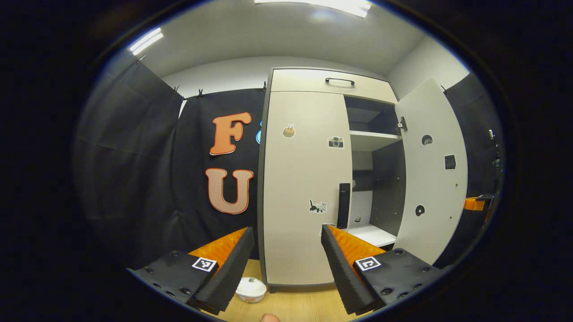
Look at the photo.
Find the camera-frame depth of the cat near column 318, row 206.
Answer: About 15 inches.
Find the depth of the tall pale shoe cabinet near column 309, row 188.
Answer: About 15 inches.
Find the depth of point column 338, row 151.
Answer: About 16 inches.
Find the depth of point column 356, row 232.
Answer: About 22 inches.
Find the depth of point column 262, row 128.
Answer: About 17 inches.
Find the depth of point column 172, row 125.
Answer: About 31 inches.
